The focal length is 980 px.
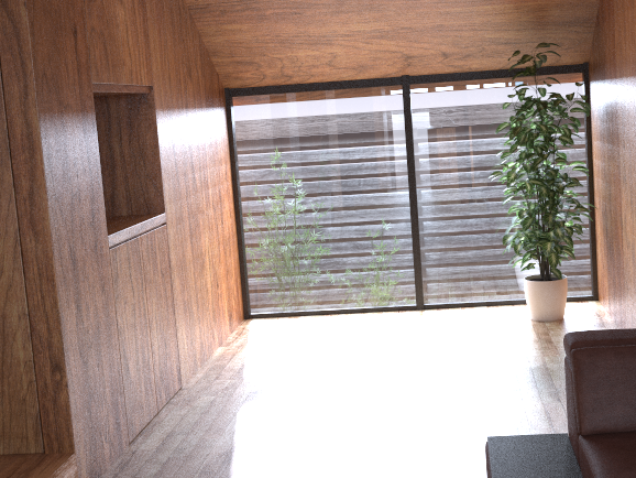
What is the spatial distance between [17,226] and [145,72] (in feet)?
4.74

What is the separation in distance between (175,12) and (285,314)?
87.7 inches

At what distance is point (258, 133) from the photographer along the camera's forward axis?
21.4ft

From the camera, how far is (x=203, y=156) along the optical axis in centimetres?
583

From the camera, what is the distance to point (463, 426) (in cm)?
415

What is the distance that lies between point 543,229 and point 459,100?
106 cm

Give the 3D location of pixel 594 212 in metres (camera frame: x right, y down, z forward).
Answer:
(1.81, -0.18, 6.28)

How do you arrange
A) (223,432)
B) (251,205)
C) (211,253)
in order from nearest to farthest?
1. (223,432)
2. (211,253)
3. (251,205)

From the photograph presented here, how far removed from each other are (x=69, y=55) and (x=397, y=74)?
2872mm

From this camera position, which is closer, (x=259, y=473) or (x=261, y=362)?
(x=259, y=473)

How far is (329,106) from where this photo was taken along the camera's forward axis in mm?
6444

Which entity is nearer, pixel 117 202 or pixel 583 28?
pixel 117 202

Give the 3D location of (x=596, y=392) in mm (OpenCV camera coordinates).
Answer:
(885, 487, 3054)

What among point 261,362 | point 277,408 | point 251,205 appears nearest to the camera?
point 277,408

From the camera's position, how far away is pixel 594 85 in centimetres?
594

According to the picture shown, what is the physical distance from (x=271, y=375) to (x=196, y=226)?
98 cm

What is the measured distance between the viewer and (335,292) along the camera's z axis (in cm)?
661

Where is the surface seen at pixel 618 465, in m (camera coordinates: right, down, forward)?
(0.86, 0.65, 2.77)

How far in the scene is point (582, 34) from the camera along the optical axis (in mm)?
5875

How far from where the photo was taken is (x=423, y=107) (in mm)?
6362

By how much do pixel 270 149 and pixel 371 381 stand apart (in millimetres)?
2149

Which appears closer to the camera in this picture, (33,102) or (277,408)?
(33,102)

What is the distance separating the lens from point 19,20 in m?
3.52
